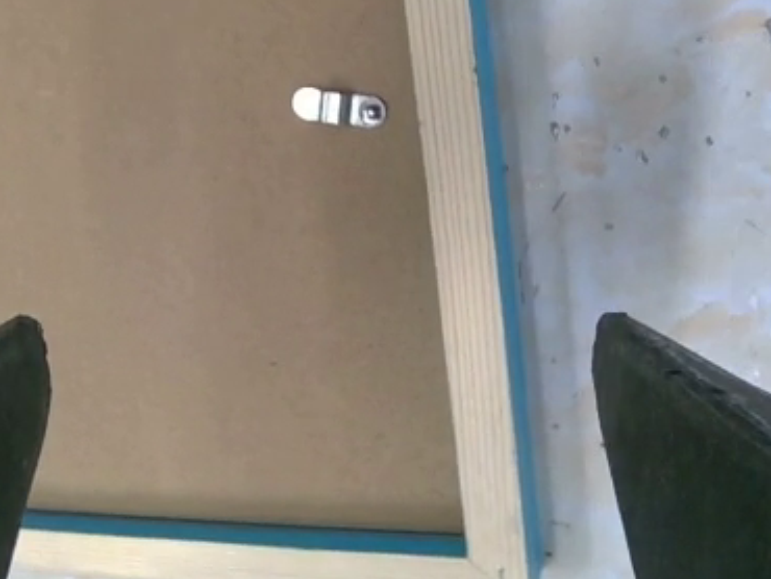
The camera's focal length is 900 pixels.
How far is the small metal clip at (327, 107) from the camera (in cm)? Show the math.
Actual span: about 2.4 cm
Edge pixels: (292, 104), (385, 112)
Span in pixels = sqrt((385 - 292)^2 + (112 - 104)^2) = 93 px
Depth = focal length * actual span / span in pixels = 900 * 2.4 / 93 = 23.2 cm
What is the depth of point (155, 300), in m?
0.264
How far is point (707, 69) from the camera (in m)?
0.205
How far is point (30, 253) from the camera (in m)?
0.275
